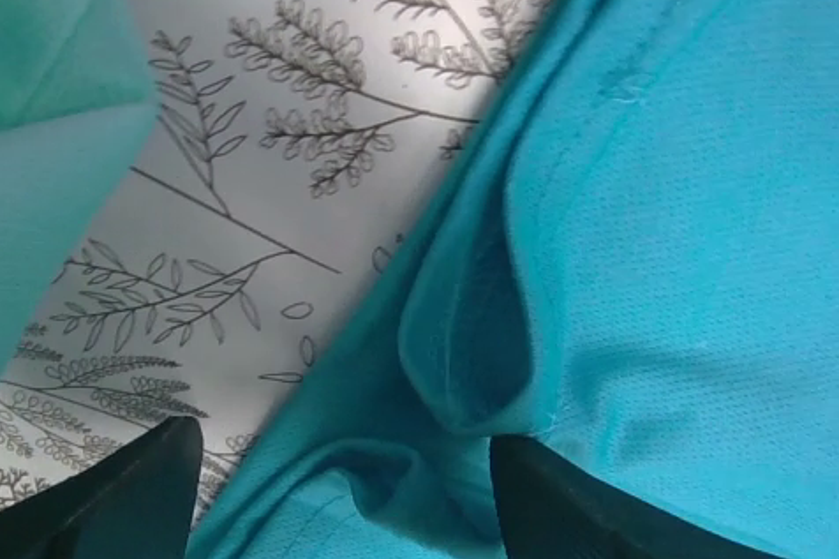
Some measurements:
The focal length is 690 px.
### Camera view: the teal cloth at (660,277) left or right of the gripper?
right

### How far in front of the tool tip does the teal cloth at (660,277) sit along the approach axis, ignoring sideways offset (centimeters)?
2.1

